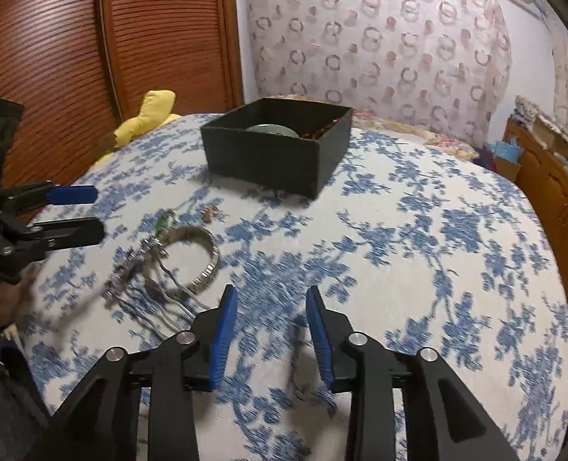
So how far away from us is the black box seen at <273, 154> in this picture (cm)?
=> approx. 20.2cm
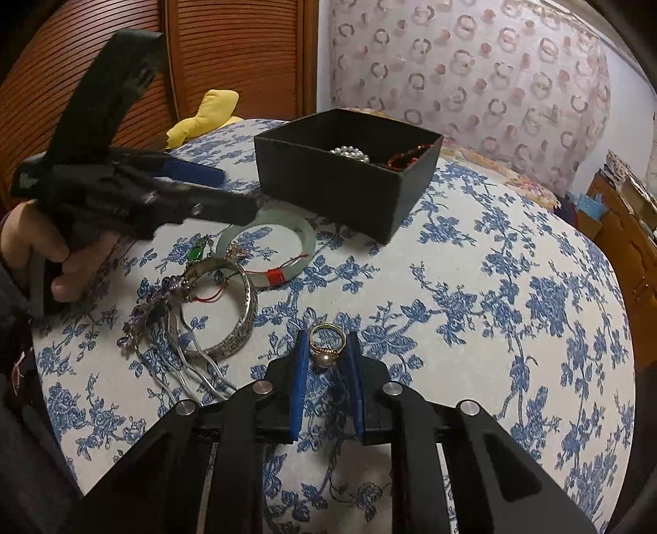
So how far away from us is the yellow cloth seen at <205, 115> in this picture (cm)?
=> approx. 51.4cm
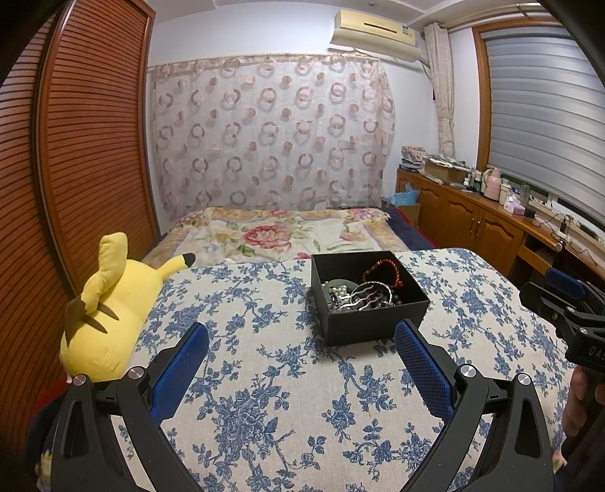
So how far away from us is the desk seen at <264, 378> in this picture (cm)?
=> approx. 22.4cm
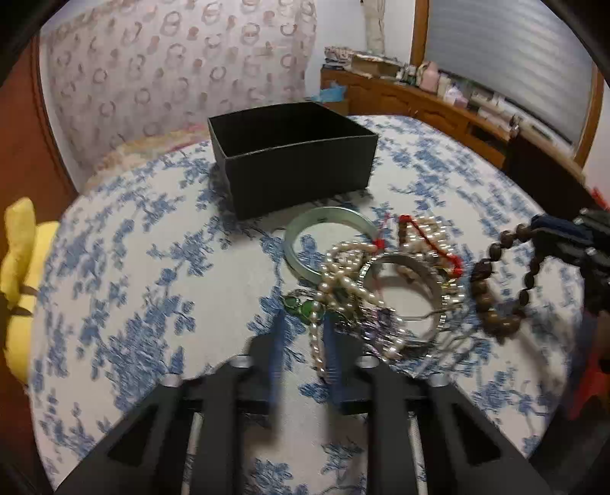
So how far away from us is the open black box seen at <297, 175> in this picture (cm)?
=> approx. 17.1cm
